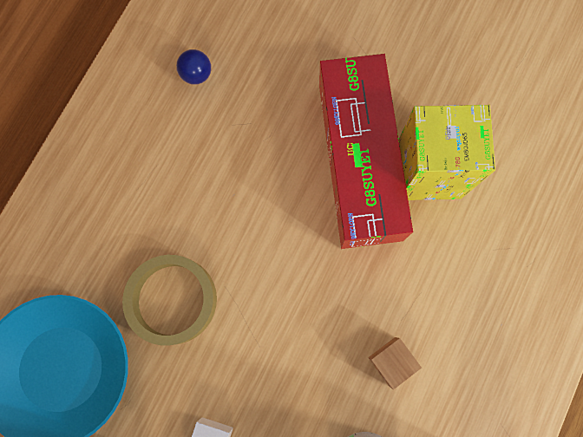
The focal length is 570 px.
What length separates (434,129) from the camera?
532mm

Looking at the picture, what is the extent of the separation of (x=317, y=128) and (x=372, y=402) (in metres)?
0.316

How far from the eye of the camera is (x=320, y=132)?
0.668 meters

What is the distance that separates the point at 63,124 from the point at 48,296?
20.2 cm

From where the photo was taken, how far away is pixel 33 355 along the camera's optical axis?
2.067ft

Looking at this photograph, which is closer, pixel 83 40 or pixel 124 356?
pixel 124 356

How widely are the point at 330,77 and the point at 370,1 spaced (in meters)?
0.157

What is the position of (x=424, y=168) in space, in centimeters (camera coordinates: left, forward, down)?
(-12.5, 52.6, -4.7)

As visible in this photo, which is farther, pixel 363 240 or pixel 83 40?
pixel 83 40

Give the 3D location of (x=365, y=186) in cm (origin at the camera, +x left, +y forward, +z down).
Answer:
(-7.7, 58.5, -3.3)

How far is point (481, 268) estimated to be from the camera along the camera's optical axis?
633 millimetres

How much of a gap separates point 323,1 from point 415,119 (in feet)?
0.824

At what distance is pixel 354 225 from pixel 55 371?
1.176 ft

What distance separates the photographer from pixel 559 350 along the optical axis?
613mm

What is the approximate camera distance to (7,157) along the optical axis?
807 millimetres

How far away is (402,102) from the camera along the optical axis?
671mm

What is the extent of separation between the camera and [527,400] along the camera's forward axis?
1.986 ft

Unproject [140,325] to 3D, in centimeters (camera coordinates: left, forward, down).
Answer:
(16.0, 61.2, 11.3)

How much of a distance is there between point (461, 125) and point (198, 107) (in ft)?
1.023

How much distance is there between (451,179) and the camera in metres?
0.557
